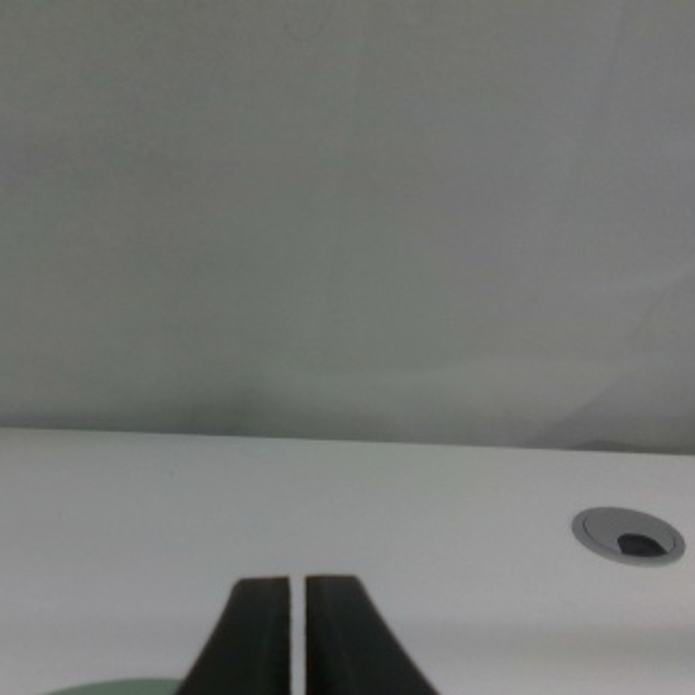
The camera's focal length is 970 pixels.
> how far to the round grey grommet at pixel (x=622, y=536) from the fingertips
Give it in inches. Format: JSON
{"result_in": 18}
